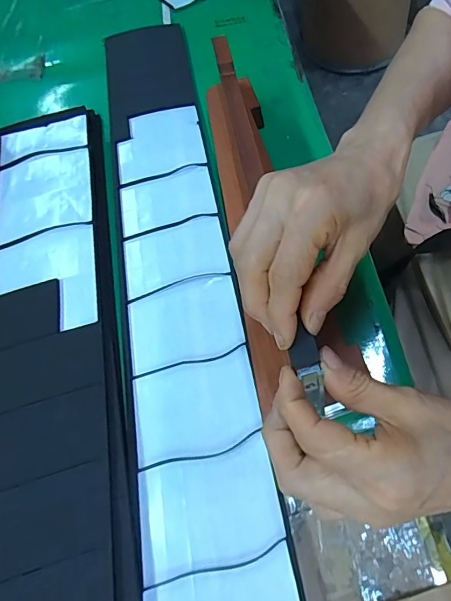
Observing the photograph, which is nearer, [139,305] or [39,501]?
[39,501]

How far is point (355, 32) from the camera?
1537mm

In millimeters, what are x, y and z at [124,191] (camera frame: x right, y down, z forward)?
(-95, -112, 436)

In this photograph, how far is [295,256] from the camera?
20.1 cm

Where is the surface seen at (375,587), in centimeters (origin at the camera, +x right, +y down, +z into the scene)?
(9.4, 16.8, 27.7)

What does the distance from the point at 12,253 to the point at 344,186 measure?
12.53 inches

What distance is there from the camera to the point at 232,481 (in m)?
0.312

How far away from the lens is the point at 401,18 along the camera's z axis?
1445 millimetres

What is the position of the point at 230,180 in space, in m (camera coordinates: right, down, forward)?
(0.007, -0.114, 0.391)

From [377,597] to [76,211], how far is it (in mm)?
371

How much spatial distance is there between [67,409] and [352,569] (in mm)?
214

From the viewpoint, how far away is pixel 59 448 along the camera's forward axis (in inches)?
13.04

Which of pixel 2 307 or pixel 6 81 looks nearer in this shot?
pixel 2 307

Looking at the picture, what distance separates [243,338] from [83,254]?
0.160 meters

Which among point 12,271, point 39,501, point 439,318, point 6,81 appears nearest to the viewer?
point 39,501

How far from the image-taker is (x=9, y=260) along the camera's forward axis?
40.9 cm

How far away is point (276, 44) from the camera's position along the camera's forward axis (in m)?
0.501

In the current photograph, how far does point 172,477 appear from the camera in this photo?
32.4 centimetres

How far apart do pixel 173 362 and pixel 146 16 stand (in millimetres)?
473

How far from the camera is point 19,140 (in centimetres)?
47.5

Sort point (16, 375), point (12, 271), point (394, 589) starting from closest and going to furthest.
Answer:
1. point (394, 589)
2. point (16, 375)
3. point (12, 271)

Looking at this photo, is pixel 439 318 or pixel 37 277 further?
pixel 439 318

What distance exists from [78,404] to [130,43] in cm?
44.7
